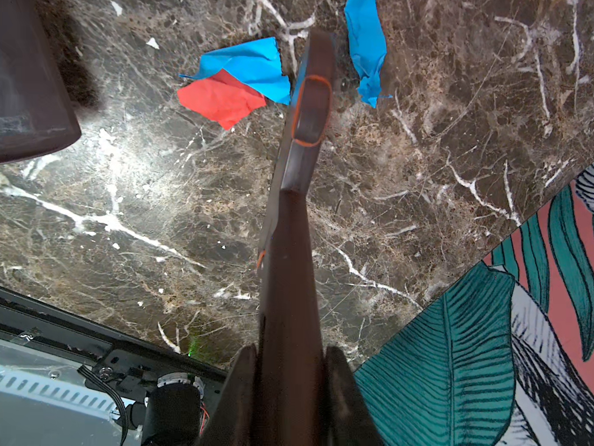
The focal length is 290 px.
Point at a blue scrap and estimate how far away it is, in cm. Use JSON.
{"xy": [366, 39], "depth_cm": 24.1}
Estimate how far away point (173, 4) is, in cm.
20.8
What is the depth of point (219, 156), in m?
0.264
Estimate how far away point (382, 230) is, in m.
0.349
